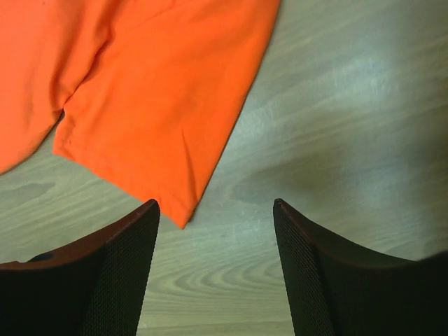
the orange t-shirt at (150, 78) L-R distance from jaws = 5.6 centimeters left
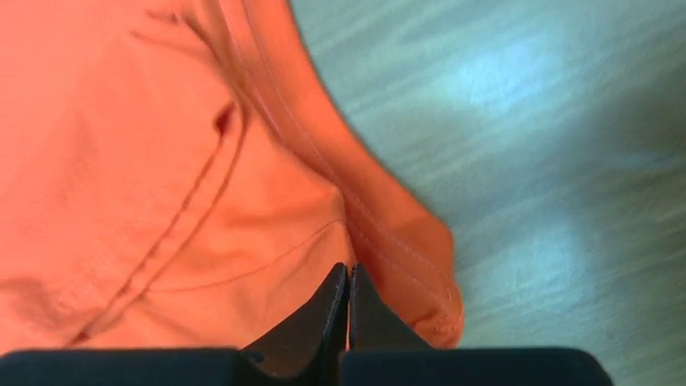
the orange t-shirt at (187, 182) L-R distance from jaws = 6.9 centimeters left
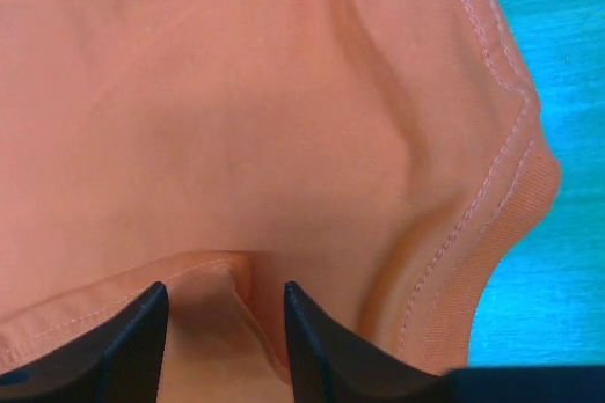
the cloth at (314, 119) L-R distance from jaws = 3.1 centimeters right
